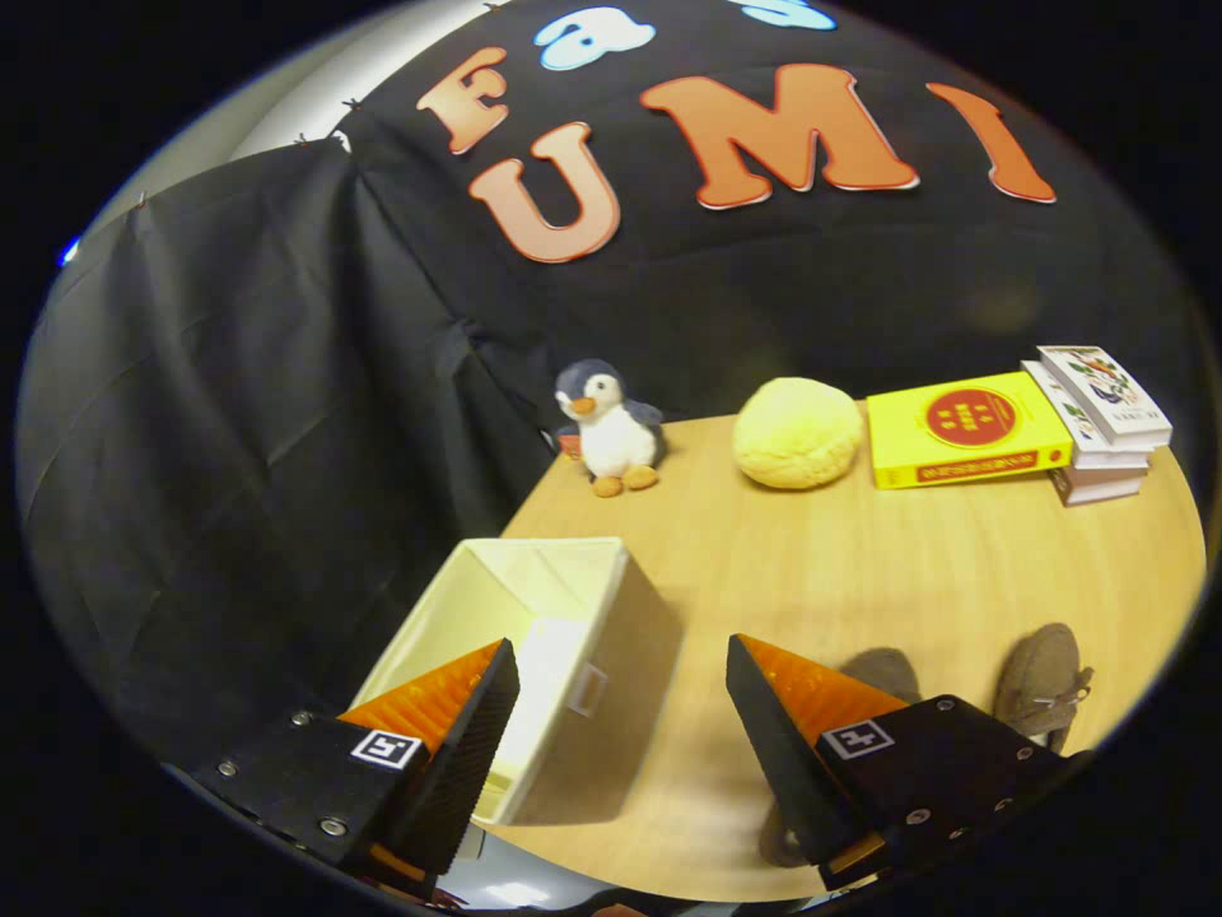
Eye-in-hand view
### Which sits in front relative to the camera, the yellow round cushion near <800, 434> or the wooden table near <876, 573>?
wooden table

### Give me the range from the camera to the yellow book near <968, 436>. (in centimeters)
37.1

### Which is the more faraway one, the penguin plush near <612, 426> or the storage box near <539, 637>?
penguin plush

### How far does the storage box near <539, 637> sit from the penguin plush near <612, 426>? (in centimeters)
35.9

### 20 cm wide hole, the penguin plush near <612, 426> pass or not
yes

